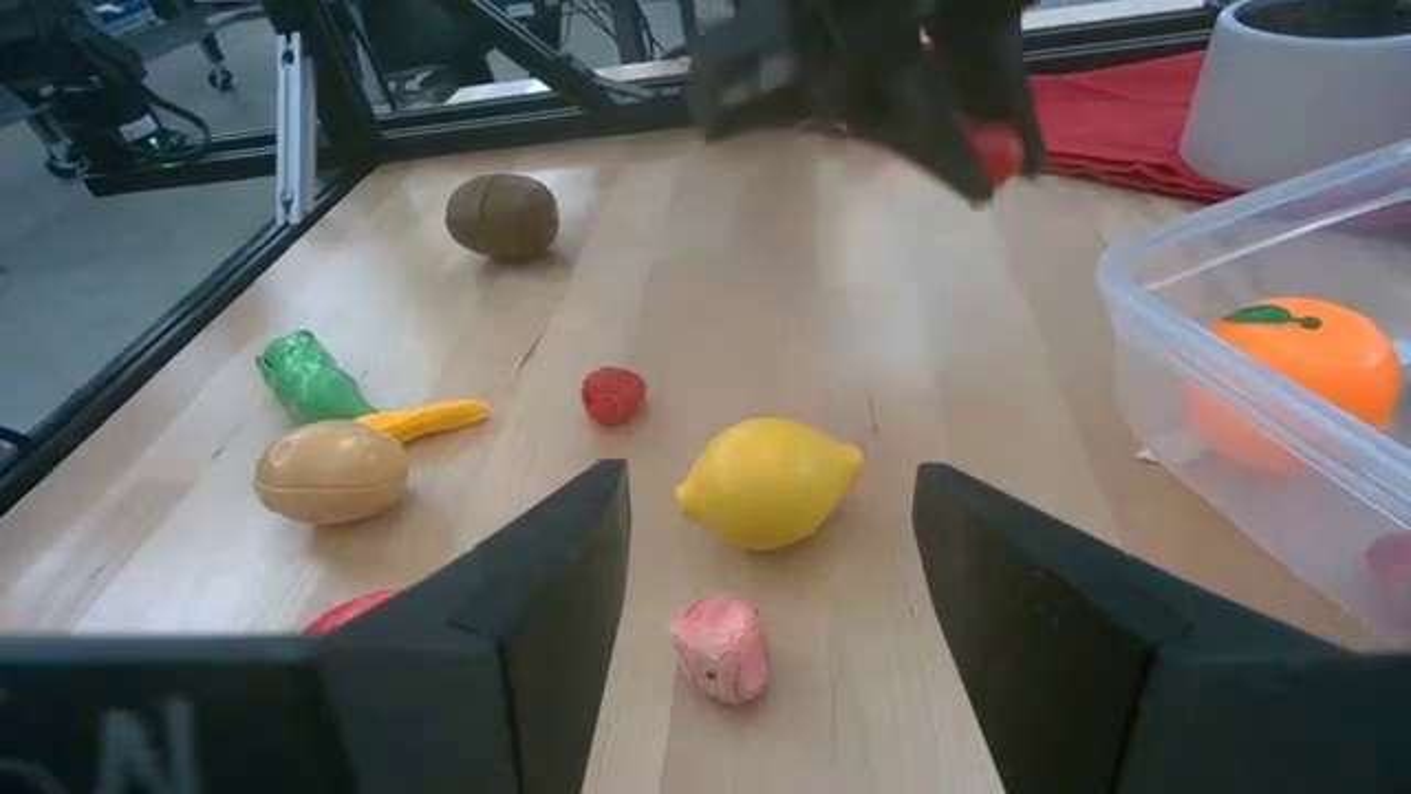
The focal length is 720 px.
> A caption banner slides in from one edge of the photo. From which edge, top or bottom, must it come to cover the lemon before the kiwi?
Bottom
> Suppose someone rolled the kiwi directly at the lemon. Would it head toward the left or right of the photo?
Right
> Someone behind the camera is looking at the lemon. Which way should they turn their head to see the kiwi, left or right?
Left
